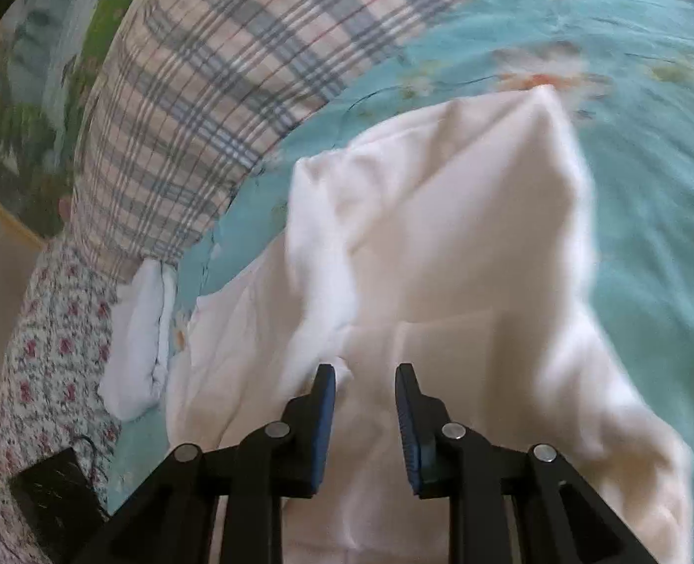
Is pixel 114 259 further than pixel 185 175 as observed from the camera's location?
Yes

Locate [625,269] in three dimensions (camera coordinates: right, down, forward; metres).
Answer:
(0.110, -0.007, 0.084)

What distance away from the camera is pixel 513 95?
153mm

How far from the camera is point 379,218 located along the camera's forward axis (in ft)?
0.71

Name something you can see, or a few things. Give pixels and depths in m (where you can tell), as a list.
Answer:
- floral pillow (54, 355)
- cable (93, 446)
- small folded white cloth (138, 345): 0.510 m
- plaid quilt (193, 93): 0.313 m
- white garment (456, 227): 0.160 m

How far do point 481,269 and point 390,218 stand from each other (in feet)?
0.28

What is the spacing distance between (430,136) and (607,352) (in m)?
0.18

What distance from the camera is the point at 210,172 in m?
0.43

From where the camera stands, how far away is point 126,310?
24.73 inches

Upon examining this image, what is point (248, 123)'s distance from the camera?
1.181ft

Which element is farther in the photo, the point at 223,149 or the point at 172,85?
the point at 223,149

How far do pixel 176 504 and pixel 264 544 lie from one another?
0.03 m

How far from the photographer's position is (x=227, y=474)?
0.06 m

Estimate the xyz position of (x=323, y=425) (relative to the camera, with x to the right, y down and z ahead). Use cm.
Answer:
(-0.8, 4.3, 8.4)

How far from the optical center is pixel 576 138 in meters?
0.12

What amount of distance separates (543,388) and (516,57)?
23.5 cm

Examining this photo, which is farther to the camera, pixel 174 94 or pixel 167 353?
pixel 167 353

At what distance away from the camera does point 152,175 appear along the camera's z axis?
418 mm
